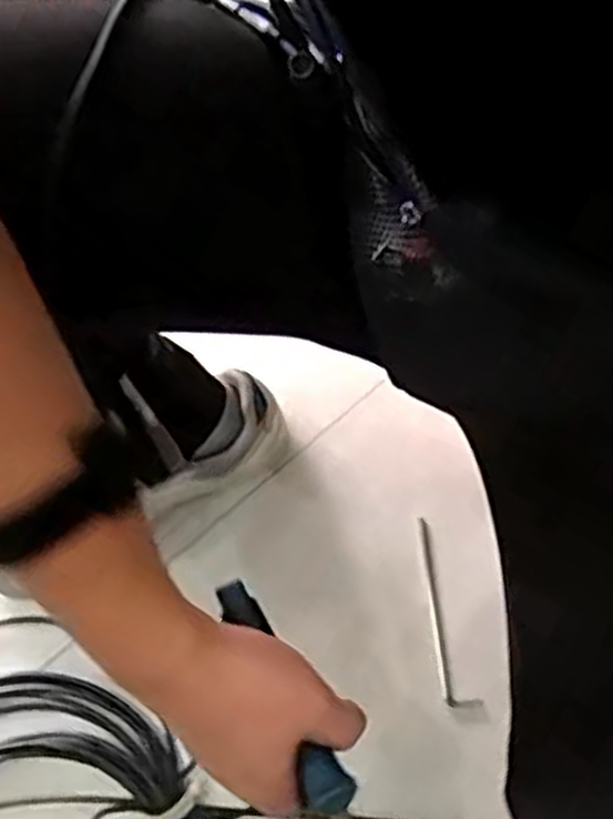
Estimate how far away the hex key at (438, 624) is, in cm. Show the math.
Edges: (417, 518), (474, 708)
Physical size ~ 17.1 cm
Size in pixels = sqrt((474 - 417)**2 + (708 - 518)**2) = 198 px
Focal length ~ 840 px
Distance from the camera = focal length * physical size / size in pixels = 840 * 17.1 / 198 = 72.5 cm
